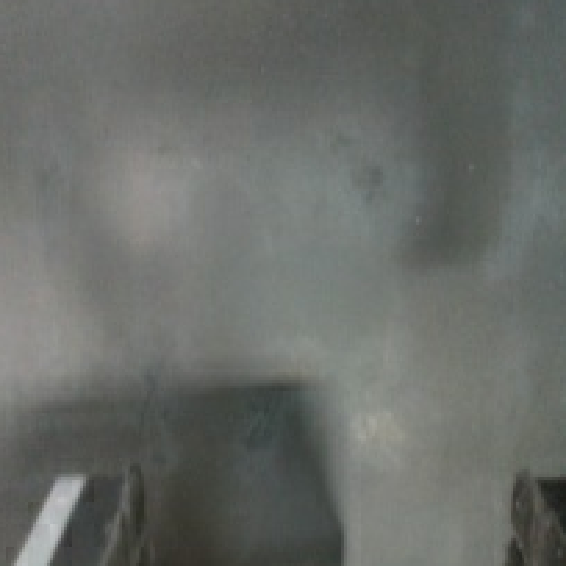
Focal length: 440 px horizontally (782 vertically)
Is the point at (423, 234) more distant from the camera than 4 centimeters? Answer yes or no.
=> yes
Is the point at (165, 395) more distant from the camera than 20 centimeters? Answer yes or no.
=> no
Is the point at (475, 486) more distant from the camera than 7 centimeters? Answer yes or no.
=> yes
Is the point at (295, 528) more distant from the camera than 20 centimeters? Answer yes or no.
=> no
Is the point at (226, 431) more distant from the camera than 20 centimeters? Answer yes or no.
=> no
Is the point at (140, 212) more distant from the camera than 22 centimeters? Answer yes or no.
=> no
